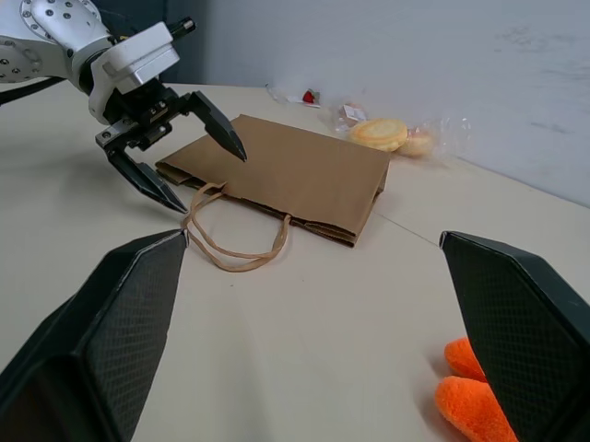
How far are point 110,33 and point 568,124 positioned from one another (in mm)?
691

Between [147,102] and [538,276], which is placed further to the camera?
[147,102]

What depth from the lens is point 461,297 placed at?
92mm

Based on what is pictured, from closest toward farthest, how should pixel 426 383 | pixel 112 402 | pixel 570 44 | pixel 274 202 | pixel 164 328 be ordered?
pixel 112 402, pixel 164 328, pixel 426 383, pixel 274 202, pixel 570 44

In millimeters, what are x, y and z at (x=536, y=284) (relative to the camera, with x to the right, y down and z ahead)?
(44, 12, 65)

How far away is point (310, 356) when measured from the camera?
0.738 feet

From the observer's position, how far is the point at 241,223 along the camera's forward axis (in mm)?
355

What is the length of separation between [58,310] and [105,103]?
0.265 metres

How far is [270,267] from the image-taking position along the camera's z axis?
0.297 m

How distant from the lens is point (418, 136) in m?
0.629

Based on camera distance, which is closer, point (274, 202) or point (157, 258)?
point (157, 258)

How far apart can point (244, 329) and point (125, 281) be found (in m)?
0.181

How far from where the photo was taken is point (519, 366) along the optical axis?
2.66 inches

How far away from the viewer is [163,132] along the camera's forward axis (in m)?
0.312

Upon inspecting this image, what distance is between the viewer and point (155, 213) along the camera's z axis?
325 millimetres

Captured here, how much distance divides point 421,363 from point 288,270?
0.390 feet

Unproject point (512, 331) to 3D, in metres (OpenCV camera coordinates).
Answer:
(0.043, 0.022, 0.070)

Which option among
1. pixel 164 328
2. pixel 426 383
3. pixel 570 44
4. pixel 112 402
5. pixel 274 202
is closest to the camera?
pixel 112 402

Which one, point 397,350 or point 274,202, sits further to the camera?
point 274,202

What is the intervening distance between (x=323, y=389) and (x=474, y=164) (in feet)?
2.126

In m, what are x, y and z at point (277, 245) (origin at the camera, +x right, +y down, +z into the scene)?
(-0.012, 0.022, 0.313)

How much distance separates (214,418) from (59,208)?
235 mm

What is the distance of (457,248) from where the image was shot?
95 mm
